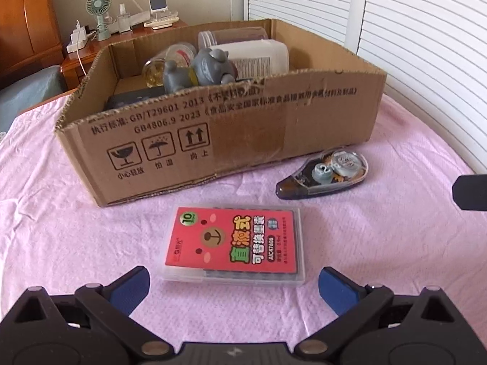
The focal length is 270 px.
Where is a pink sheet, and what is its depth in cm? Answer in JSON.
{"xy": [398, 231], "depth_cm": 17.2}
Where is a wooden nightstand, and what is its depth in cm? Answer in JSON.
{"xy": [70, 69], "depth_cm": 67.4}
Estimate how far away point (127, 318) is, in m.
0.072
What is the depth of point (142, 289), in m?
0.127
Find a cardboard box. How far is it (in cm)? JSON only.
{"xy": [196, 135], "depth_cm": 17.1}
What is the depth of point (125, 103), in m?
0.213
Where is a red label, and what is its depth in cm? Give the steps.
Pixel: (216, 239)
Edge pixels: (170, 238), (294, 241)
Apparent span = sqrt((294 - 170)^2 + (241 - 238)^2) = 124 px
Actual span ≈ 7.7 cm
Depth = focal length * actual span / apparent span = 270 * 7.7 / 124 = 16.8 cm
